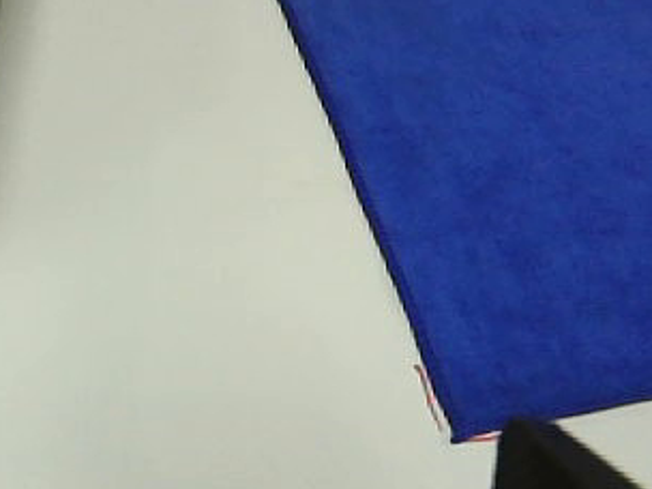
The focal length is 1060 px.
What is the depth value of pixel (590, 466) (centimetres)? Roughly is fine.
~11 cm
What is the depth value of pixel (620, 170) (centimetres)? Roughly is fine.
~50 cm
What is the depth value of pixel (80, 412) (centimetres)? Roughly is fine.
~40 cm
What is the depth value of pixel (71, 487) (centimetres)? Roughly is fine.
~39 cm
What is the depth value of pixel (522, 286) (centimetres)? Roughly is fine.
~46 cm
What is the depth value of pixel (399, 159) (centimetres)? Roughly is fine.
~50 cm
